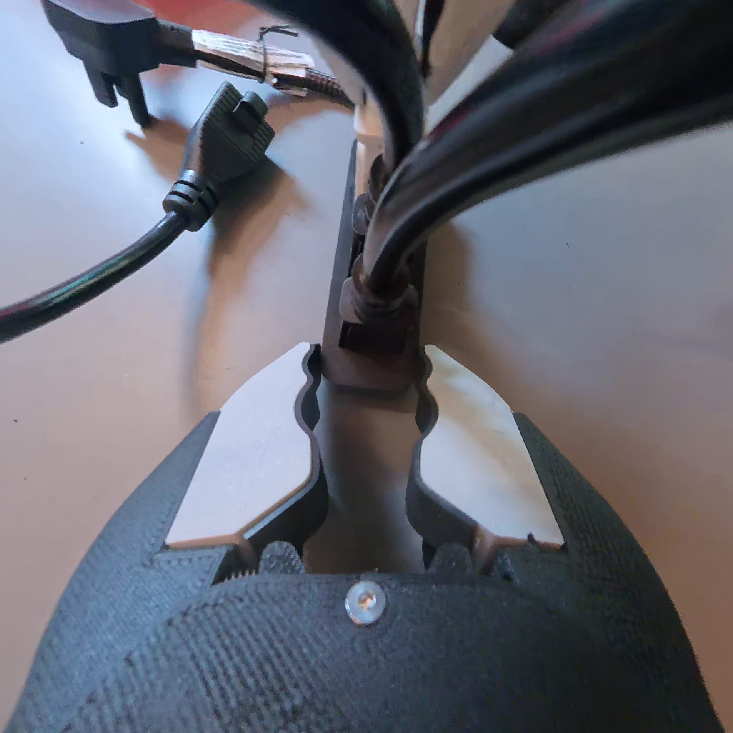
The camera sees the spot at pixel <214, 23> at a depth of 196 mm.
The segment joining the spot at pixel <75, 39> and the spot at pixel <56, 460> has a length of 173 mm.
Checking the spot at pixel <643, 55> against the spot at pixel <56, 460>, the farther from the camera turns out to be the spot at pixel <56, 460>.
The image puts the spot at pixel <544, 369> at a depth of 157 mm.
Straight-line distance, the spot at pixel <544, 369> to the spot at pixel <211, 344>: 155 mm.
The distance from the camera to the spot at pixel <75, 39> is 141 mm.
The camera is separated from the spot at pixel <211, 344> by 153 mm.
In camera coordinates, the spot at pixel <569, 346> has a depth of 161 mm.
